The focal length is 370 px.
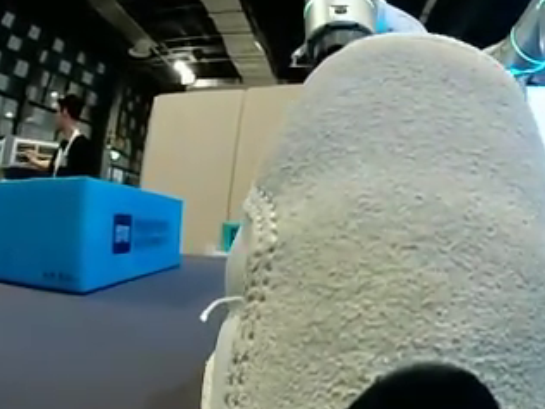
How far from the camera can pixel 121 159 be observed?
597.8 centimetres

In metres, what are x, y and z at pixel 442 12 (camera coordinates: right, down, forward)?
(2.149, -2.835, 4.254)

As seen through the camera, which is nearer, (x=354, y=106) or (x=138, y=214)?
(x=354, y=106)

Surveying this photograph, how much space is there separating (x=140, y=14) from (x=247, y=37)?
6.047 feet

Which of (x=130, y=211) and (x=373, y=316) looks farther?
(x=130, y=211)

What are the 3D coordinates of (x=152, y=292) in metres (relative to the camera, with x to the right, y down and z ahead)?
(-0.163, 0.109, 0.460)

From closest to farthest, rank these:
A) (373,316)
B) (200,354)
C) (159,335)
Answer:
1. (373,316)
2. (200,354)
3. (159,335)

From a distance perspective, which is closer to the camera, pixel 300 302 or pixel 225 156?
pixel 300 302

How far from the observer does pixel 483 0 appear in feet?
11.509

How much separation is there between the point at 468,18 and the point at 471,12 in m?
0.119

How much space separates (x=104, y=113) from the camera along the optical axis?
5.861 m

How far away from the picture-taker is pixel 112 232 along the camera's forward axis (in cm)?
48.0

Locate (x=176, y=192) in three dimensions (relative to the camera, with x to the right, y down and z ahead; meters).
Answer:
(-0.716, -0.108, 2.668)

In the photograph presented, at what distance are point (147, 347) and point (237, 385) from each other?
0.733 ft

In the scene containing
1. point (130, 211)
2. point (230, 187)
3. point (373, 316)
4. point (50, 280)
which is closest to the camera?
point (373, 316)

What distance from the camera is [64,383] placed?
17.0 cm

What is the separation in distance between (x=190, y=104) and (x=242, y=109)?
17.46 inches

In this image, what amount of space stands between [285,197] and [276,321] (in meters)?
0.022

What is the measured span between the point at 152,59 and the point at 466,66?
22.123 ft

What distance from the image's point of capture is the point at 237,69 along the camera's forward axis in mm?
5992

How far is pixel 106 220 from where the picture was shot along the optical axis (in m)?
0.458

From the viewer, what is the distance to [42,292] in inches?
15.33

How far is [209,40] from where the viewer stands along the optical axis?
5674 mm
